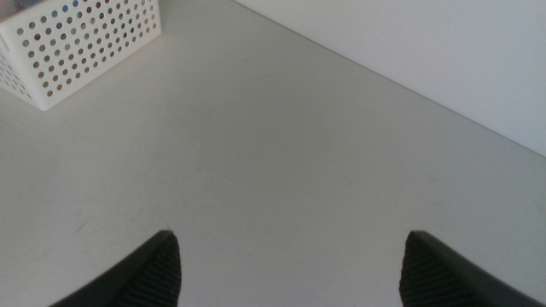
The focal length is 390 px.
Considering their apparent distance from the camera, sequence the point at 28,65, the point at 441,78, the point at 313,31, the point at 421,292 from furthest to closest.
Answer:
the point at 313,31 > the point at 441,78 > the point at 28,65 > the point at 421,292

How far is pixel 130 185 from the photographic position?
1.548ft

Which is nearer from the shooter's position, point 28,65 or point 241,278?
point 241,278

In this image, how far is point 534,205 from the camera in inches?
18.89

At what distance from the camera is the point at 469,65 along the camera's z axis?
1.709ft

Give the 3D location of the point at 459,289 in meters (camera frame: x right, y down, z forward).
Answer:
(0.041, 0.030, 0.086)

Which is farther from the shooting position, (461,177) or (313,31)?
(313,31)

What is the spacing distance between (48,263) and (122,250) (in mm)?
73

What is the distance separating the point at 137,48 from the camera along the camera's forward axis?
2.051ft

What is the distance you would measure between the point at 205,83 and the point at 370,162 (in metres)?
0.28

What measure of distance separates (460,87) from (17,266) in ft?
1.93

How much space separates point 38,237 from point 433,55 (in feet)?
1.79

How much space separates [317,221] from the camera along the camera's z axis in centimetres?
45.5

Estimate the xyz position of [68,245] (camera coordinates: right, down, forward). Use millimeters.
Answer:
(-218, 99, 416)

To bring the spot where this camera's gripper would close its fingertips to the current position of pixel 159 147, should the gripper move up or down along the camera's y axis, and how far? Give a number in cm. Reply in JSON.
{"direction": "up", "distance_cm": 3.9}

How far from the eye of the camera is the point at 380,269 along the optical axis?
41.9 cm

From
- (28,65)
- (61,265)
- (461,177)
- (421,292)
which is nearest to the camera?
(421,292)

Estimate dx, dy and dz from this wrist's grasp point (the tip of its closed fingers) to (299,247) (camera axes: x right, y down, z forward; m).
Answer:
(0.023, 0.074, 0.314)

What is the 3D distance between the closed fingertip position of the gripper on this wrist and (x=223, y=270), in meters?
0.31

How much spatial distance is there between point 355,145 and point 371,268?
18.0 cm

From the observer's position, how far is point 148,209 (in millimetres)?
453

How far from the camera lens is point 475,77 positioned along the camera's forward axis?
526mm

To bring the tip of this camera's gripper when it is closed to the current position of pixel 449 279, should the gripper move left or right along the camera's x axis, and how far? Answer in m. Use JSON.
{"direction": "right", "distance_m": 0.034}

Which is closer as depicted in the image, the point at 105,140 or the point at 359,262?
the point at 359,262

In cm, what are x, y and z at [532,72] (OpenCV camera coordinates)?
(31.8, -9.8, 47.3)

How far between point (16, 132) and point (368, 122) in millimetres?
482

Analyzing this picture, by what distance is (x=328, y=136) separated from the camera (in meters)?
0.55
